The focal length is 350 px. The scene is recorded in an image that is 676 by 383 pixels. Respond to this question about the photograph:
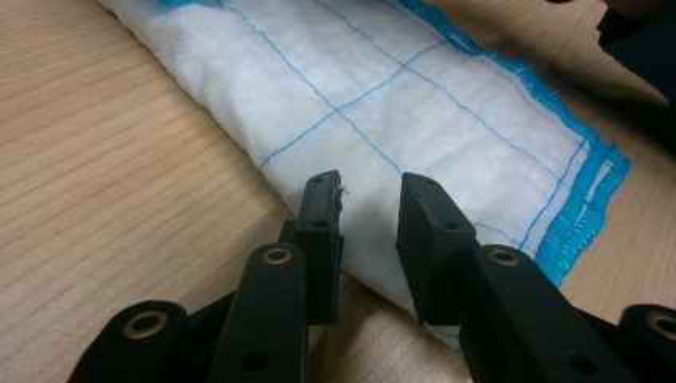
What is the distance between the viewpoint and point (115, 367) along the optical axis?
46mm

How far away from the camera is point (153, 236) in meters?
0.100

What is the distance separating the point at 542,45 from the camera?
0.205 metres

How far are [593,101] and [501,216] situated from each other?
11.6 centimetres

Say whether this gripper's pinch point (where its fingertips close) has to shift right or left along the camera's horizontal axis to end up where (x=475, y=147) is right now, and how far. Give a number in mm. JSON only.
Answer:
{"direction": "right", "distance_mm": 48}

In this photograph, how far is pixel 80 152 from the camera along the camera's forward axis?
0.108 meters

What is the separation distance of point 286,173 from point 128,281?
5.4cm

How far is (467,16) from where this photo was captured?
0.203 m

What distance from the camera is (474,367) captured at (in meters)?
0.067

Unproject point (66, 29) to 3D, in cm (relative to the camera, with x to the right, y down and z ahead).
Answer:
(-10.3, -6.2, 13.1)

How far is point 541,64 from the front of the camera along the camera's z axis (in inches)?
7.65

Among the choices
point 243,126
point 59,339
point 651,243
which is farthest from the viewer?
point 651,243

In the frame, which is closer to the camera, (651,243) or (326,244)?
(326,244)

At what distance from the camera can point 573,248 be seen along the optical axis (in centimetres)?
12.9

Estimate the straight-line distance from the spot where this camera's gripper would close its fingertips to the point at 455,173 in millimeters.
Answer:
44

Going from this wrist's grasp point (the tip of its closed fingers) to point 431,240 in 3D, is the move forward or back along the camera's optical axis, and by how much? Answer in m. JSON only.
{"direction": "back", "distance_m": 0.040}

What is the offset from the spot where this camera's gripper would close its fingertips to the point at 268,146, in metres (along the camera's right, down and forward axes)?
(-0.033, -0.023, 0.003)

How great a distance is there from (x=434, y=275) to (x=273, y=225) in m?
0.056

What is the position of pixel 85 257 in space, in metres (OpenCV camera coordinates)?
(-0.069, 0.018, 0.093)

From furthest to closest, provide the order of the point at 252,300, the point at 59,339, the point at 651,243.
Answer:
the point at 651,243, the point at 59,339, the point at 252,300

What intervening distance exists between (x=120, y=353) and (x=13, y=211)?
0.254 ft

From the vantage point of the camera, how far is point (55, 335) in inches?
3.29

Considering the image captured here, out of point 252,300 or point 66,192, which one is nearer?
point 252,300

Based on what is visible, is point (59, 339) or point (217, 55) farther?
point (217, 55)

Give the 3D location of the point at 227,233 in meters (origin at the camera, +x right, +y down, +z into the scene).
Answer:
(-0.034, 0.013, 0.106)

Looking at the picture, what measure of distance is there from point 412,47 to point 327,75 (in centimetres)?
5.3

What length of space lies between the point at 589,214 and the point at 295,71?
13.2cm
